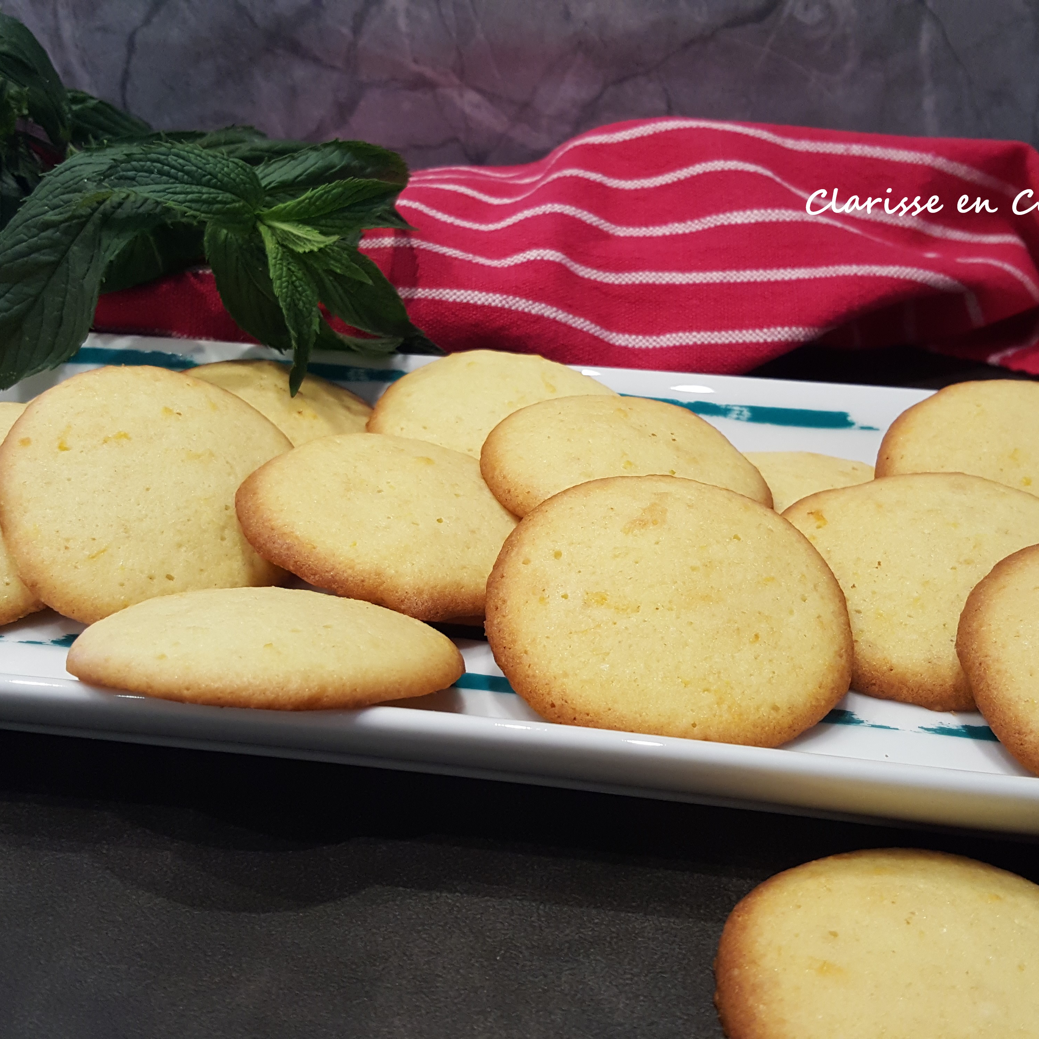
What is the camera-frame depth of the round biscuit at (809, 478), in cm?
39.2
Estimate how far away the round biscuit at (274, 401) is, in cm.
40.3
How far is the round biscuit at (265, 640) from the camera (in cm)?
29.2
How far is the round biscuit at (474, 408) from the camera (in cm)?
40.0
